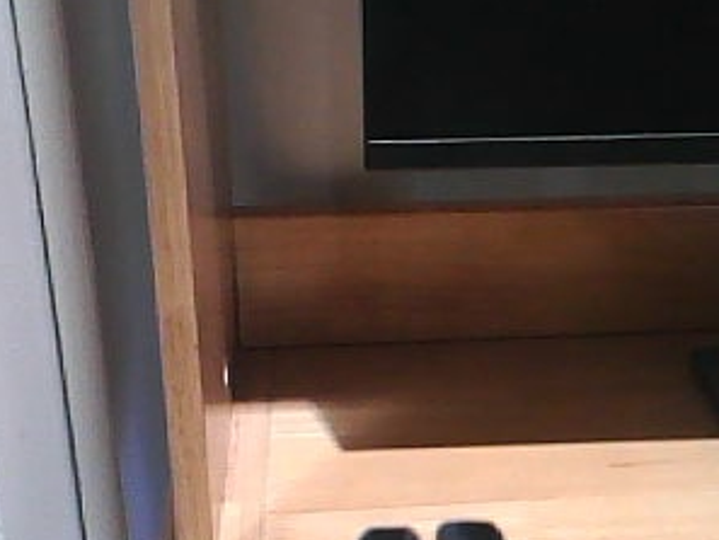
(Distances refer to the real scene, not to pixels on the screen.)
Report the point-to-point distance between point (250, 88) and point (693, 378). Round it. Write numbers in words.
Twelve inches.

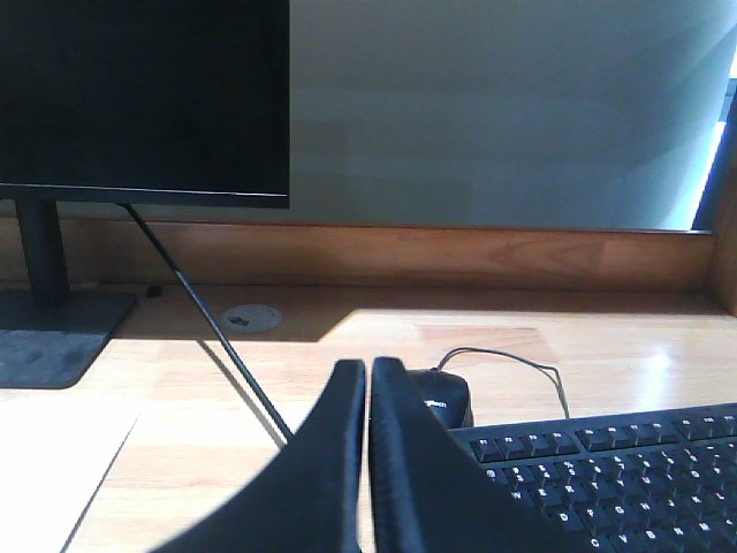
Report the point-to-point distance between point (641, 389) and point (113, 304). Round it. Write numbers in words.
Twenty-one inches.

